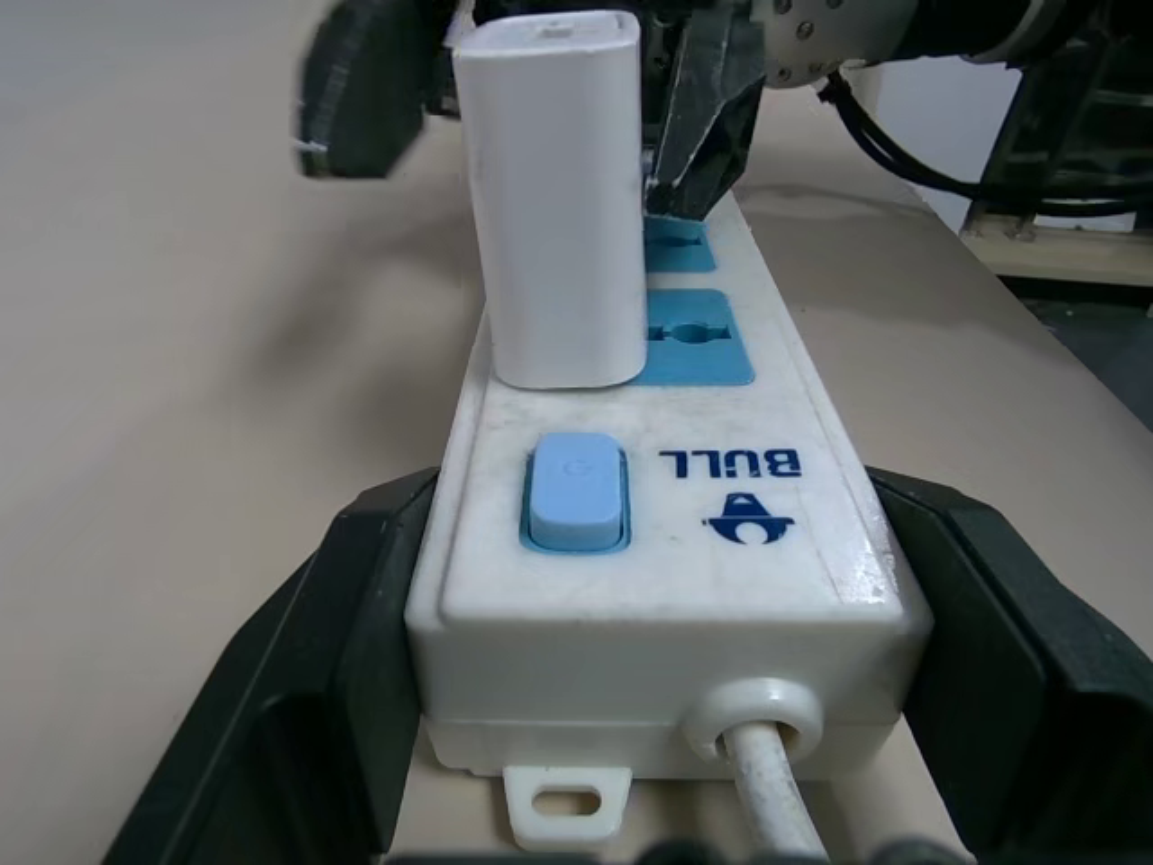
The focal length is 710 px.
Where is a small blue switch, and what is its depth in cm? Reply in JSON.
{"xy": [579, 505], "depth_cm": 8.2}
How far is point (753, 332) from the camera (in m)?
0.119
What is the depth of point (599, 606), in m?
0.075
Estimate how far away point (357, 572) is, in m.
0.073
